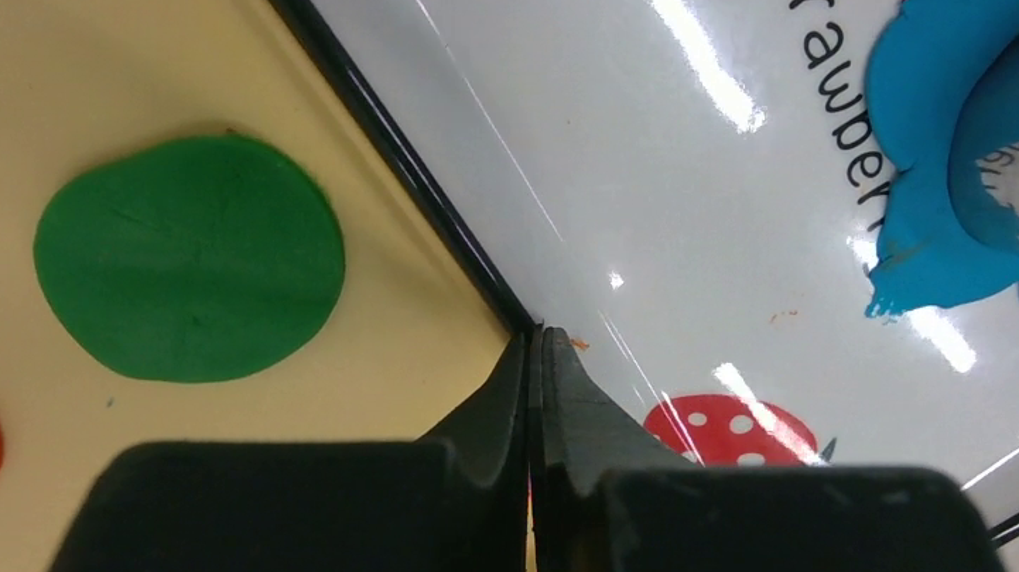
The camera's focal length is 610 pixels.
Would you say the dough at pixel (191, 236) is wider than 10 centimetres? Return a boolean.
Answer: false
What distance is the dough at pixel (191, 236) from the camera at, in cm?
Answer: 13.6 centimetres
